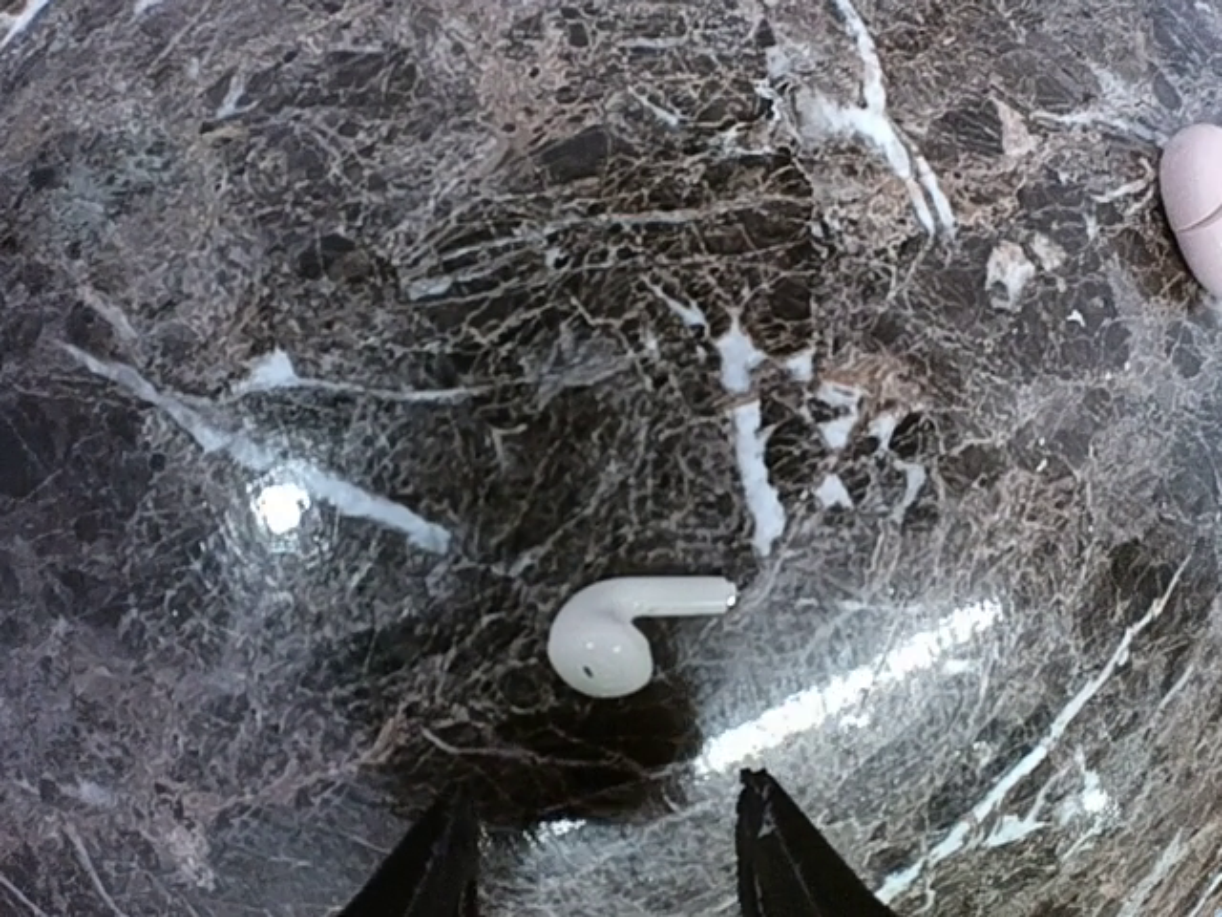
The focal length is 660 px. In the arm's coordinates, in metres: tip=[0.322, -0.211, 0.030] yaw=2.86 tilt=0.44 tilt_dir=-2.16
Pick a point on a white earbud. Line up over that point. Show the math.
White earbud: pixel (600, 654)
Spot straight below the gripper: (597, 765)
Error right in the picture: about -0.001 m
Error up in the picture: about 0.024 m
Picture right, in the arm's axes = (cos(yaw), sin(yaw)) = (cos(2.86), sin(2.86)) = (-0.961, 0.278)
Picture up, in the arm's axes = (-sin(yaw), cos(yaw)) = (-0.278, -0.961)
Move = error right * picture right + error up * picture up = -0.001 * (-0.961, 0.278) + 0.024 * (-0.278, -0.961) = (-0.006, -0.023) m
New position = tip + move = (0.322, -0.211) + (-0.006, -0.023) = (0.316, -0.234) m
Distance to move = sqrt((-0.006)^2 + (-0.023)^2) = 0.024 m
Lined up already (within 0.02 m)? 0.024 >= 0.02, so no
